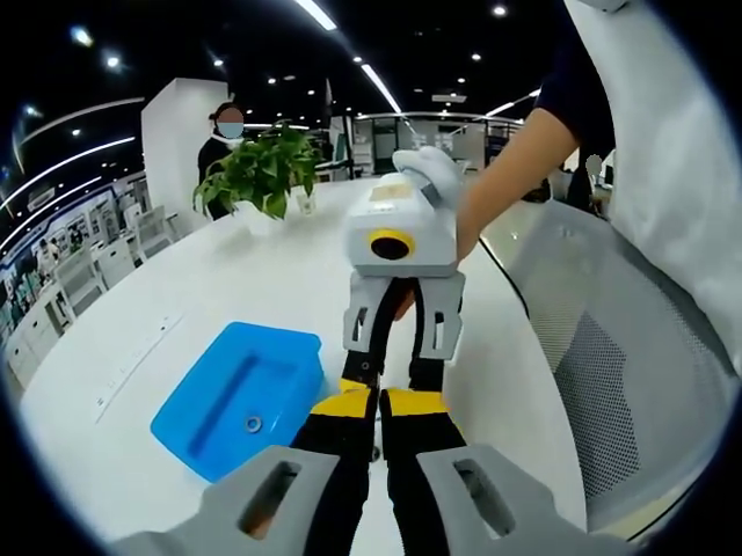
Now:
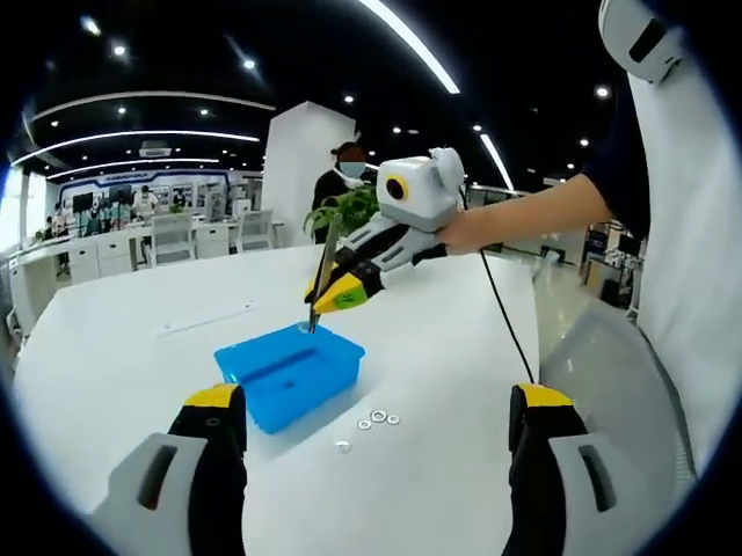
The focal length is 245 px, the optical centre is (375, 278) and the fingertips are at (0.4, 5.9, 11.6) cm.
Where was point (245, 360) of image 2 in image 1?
[185, 415]
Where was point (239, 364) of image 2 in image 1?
[183, 423]
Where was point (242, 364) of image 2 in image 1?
[187, 419]
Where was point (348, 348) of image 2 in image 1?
[296, 340]
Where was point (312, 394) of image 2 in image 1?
[288, 426]
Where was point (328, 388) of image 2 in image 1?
[298, 410]
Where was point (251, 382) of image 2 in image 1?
[208, 439]
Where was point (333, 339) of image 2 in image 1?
[271, 335]
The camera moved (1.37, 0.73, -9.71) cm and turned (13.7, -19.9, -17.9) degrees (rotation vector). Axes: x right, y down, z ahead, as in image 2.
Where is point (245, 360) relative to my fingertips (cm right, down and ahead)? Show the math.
Same point in image 1: (185, 415)
Lens distortion: noticeable, but triangulation still works here
Without the rotation = (185, 415) rotated by (-13.7, 19.9, 17.9) degrees = (244, 411)
Disparity in y = 411 - 360 = 51 px
Pixels from centre = 411 - 278 = 133 px
Depth = (focal length · move down - pixels from centre · move ahead) / disparity = (245 · 0.73 - 133 · (-9.71)) / 51 = (178.85 - (-1291.43)) / 51 = 1470.28 / 51 = 28.8 cm
Right of the camera ≈ -17.9 cm
Down from the camera ≈ 11.3 cm
From the fingertips = (right, down, depth) - fingertips = (-17.9, 11.3, 28.8) - (0.4, 5.9, 11.6) = (-18.3, 5.4, 17.2) cm
If I closed now, would that point be between the fingertips? no
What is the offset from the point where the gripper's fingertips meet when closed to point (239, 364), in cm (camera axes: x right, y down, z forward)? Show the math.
Same point in image 1: (183, 423)
Lens distortion: noticeable, but triangulation still works here
Without the rotation = (183, 423) rotated by (-13.7, 19.9, 17.9) degrees = (240, 418)
Disparity in y = 418 - 364 = 54 px
Pixels from centre = 418 - 278 = 140 px
Depth = (focal length · move down - pixels from centre · move ahead) / disparity = (245 · 0.73 - 140 · (-9.71)) / 54 = (178.85 - (-1359.4)) / 54 = 1538.25 / 54 = 28.5 cm
Right of the camera ≈ -18.8 cm
Down from the camera ≈ 11.8 cm
From the fingertips = (right, down, depth) - fingertips = (-18.8, 11.8, 28.5) - (0.4, 5.9, 11.6) = (-19.2, 5.9, 16.9) cm
If I closed now, would that point be between the fingertips? no
